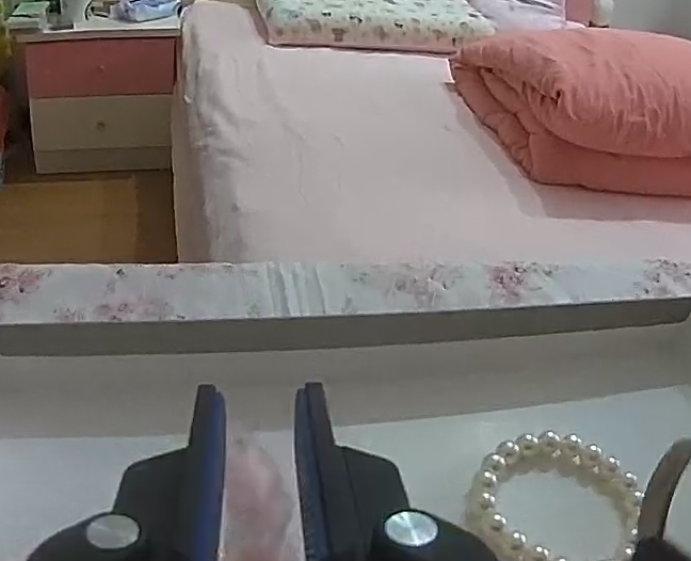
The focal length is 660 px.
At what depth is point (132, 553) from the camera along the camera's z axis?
0.07m

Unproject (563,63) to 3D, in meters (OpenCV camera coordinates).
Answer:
(0.412, -0.391, 1.119)

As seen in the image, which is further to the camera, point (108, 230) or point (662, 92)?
point (108, 230)

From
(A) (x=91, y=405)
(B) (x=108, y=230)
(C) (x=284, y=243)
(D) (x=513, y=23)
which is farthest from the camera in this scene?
(D) (x=513, y=23)

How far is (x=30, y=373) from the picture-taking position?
218mm

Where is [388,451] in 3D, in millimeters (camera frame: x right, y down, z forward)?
(17, 62, 235)

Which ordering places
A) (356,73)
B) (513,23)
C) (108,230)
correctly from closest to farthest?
(356,73), (108,230), (513,23)

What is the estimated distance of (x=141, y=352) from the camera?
0.23 m

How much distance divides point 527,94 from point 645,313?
1.03 metres

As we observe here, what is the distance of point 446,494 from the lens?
0.22m

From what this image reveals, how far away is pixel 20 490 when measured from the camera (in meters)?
0.19

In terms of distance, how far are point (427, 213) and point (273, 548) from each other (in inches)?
36.96

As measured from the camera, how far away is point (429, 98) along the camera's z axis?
4.697 feet

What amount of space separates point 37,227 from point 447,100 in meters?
1.09

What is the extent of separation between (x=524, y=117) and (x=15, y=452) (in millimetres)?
1205

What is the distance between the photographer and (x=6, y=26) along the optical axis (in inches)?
60.12

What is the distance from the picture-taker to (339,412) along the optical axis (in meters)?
0.24

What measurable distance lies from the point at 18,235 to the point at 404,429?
158.5 cm

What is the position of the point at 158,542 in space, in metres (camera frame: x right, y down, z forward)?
(-0.023, 0.033, 0.075)

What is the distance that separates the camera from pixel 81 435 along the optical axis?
217mm

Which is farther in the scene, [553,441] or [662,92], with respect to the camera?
[662,92]

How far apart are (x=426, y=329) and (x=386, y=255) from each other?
2.198ft

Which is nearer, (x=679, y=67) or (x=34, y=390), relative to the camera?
(x=34, y=390)
